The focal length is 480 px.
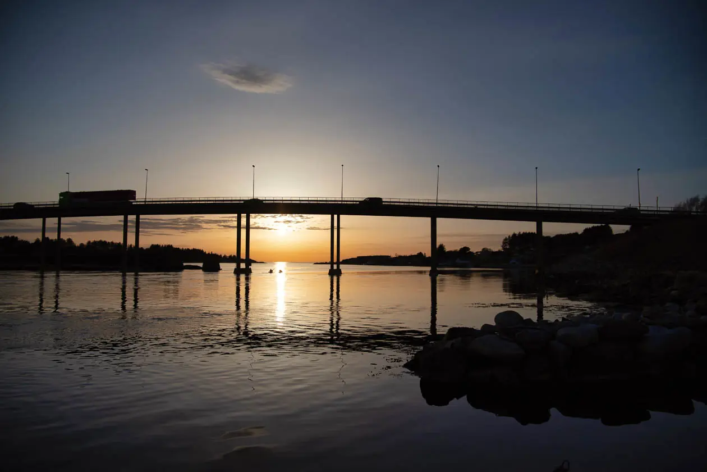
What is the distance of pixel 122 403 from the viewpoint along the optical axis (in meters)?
11.1

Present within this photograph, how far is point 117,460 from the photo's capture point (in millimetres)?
7902

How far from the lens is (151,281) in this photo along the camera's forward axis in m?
79.6

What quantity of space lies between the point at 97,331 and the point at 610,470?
72.1 ft

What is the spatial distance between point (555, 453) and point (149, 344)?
16.0m

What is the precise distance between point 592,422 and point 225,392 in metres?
8.89

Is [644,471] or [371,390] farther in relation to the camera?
[371,390]

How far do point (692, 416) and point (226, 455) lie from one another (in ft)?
36.2

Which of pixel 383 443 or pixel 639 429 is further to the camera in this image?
pixel 639 429

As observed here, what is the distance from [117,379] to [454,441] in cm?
948

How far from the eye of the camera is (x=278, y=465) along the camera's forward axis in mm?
7859

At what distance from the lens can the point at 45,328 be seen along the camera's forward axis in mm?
23375

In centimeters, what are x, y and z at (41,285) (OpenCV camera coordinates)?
(-3985, 635, 6088)

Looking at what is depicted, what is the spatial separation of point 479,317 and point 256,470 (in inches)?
960

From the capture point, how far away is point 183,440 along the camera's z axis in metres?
8.86

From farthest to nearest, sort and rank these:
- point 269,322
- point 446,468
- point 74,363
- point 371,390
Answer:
point 269,322, point 74,363, point 371,390, point 446,468

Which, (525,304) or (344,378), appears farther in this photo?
(525,304)

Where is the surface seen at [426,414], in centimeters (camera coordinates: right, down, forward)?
(167, 409, 1093)

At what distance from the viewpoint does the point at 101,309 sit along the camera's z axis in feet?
109

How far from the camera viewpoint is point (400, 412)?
10.9 meters

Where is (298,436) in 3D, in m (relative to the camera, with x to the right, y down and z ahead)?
(-1.06, 3.87, 9.20)

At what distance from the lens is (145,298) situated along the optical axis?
43656 millimetres

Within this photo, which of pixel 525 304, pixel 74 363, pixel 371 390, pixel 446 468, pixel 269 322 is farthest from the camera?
pixel 525 304
